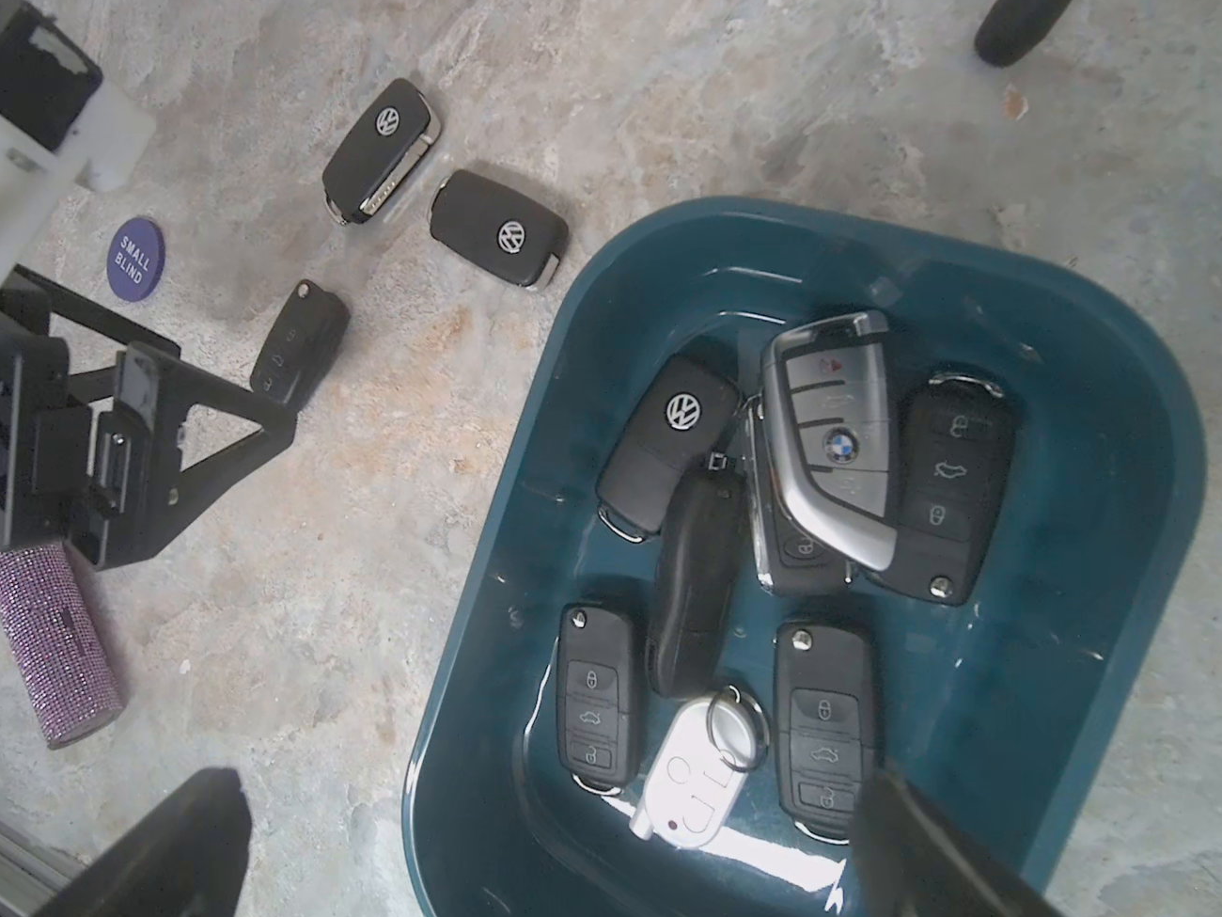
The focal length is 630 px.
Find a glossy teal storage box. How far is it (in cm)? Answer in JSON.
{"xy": [1005, 677], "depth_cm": 19.0}
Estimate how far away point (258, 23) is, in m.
0.373
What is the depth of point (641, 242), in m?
0.200
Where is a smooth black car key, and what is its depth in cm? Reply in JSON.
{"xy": [598, 634], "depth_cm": 24.5}
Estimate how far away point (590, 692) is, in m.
0.245
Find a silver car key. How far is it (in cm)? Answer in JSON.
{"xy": [829, 431], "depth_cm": 20.4}
